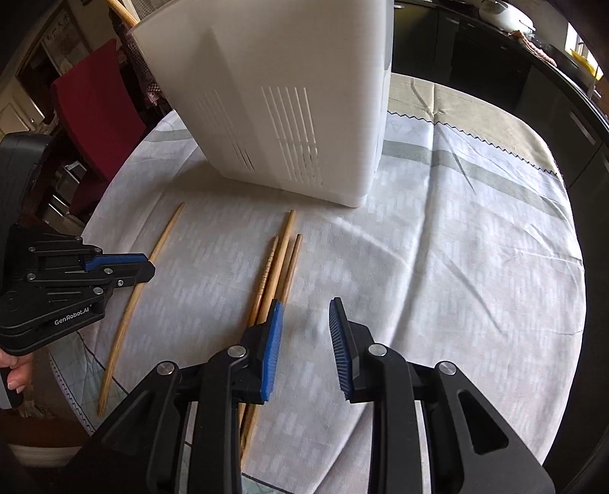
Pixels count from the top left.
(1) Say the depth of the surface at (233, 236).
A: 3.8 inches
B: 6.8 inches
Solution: B
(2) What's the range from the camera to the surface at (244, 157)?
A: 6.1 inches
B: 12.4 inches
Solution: A
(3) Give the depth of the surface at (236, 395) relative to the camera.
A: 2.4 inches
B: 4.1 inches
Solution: A
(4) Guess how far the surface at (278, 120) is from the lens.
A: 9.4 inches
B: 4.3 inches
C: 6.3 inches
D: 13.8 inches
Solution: B
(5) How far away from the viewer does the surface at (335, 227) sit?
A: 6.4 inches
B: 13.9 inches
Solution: A
